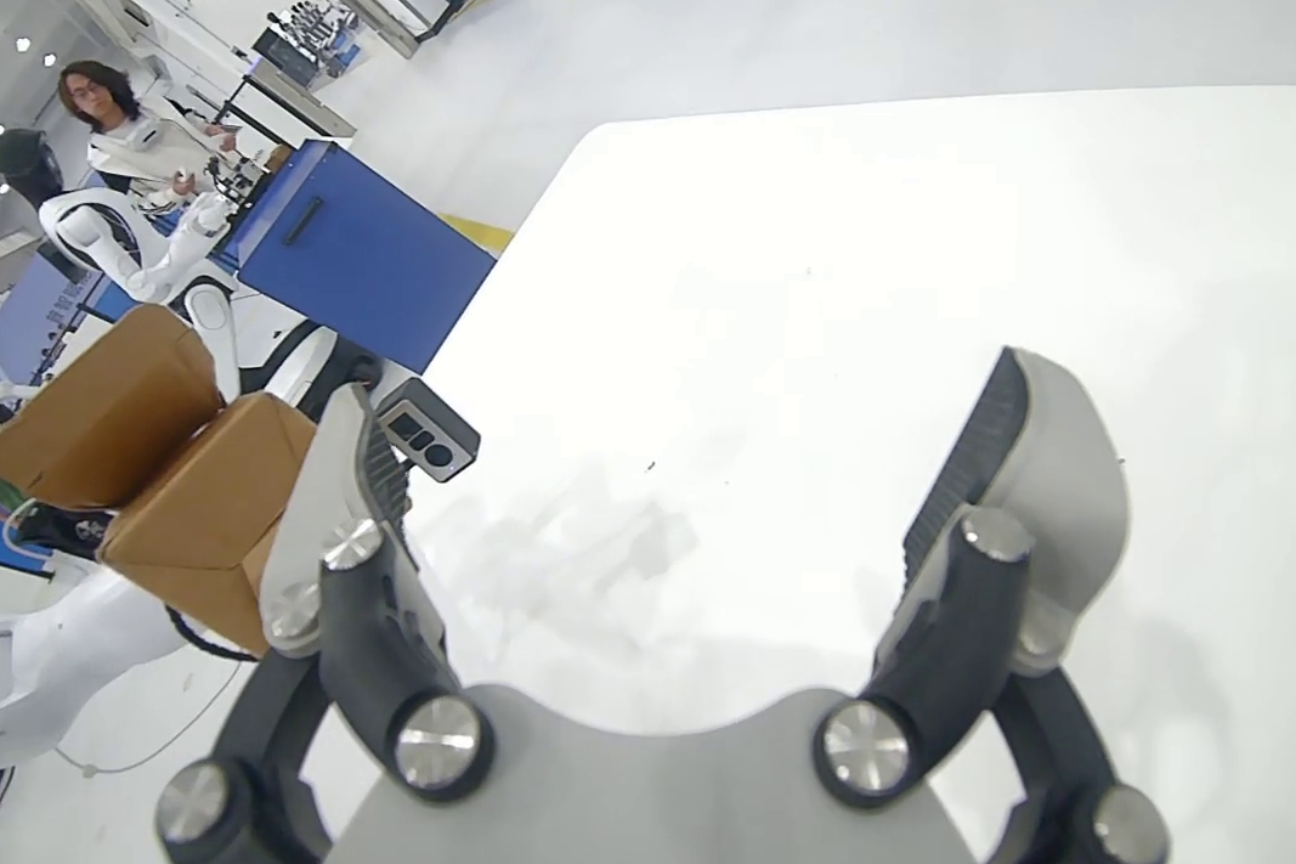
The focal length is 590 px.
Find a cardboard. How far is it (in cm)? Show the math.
Pixel: (194, 540)
Edge pixels: (176, 609), (292, 409)
Apparent span = √((292 − 176)² + (609 − 409)²) = 231 px
True span ≈ 8.6 cm
Depth = focal length × true span / apparent span = 590 × 8.6 / 231 = 22.0 cm
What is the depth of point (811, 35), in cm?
188.9
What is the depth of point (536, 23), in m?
4.210
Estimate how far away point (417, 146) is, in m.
4.557
